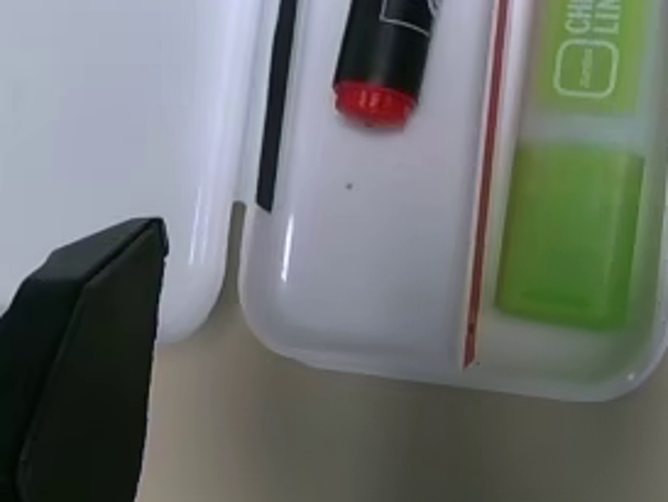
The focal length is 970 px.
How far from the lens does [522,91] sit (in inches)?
7.52

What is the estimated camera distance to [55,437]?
88 millimetres

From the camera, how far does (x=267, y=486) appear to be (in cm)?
20.0

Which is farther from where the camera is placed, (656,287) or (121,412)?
(656,287)

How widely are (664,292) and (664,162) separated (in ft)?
0.082

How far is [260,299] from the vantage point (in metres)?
0.200

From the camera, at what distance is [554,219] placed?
0.182 metres

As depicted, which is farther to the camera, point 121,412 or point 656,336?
point 656,336

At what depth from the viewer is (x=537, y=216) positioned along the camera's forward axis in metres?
0.183

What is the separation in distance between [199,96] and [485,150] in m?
0.059

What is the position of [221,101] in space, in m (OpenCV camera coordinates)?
(-0.023, -0.031, 0.201)

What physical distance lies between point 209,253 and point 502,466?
7.2 cm

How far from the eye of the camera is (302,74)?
20.6cm

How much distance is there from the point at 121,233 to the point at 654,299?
4.30 inches

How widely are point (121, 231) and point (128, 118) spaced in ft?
0.252

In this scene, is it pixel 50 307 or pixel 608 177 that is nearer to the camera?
pixel 50 307

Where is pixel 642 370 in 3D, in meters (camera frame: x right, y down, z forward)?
(0.058, 0.022, 0.180)

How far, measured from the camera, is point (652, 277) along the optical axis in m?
0.182

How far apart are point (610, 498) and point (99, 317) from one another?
0.118 m

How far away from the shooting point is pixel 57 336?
9.3 centimetres

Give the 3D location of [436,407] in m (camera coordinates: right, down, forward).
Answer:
(0.021, 0.031, 0.194)
